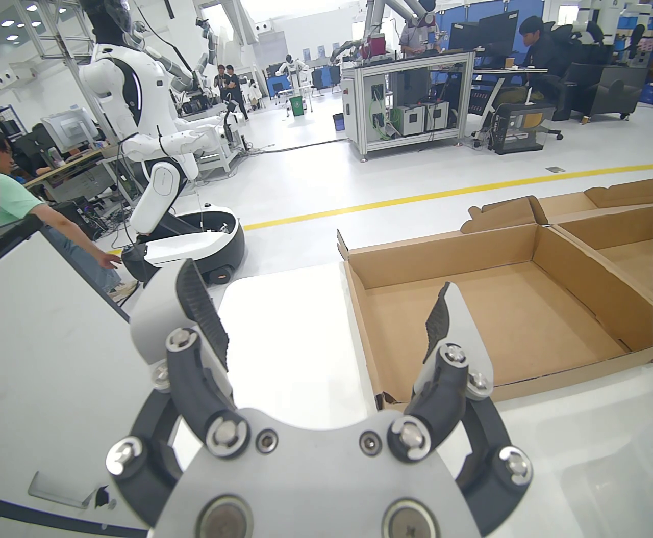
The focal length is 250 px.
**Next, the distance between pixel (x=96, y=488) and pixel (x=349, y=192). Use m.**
Around 2.35m.

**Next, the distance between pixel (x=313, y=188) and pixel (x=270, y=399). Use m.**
Around 2.44m.

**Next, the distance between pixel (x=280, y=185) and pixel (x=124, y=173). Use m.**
Around 2.17m.

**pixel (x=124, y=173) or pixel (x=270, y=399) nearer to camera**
Pixel (x=270, y=399).

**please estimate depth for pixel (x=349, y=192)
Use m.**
Around 2.32m.

